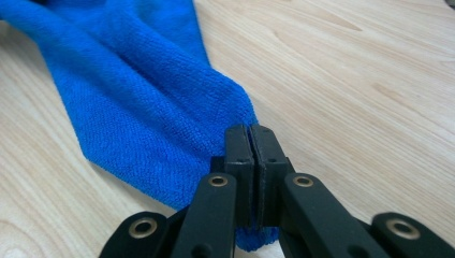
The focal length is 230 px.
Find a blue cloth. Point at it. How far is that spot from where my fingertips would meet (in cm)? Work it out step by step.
Where the fingertips would meet: pixel (245, 142), depth ≈ 11.2 cm
Blue cloth: pixel (119, 72), depth ≈ 14.7 cm
Forward = object depth − fingertip depth = 14.7 − 11.2 = 3.5 cm
Right of the fingertips ≈ -7.7 cm
Down from the fingertips ≈ -4.2 cm
Distance = √(forward² + right² + down²) = √(3.5² + (-7.7)² + (-4.2)²) = 9.4 cm
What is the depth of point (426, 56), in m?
0.185
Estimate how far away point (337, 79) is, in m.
0.175
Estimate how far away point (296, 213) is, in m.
0.060
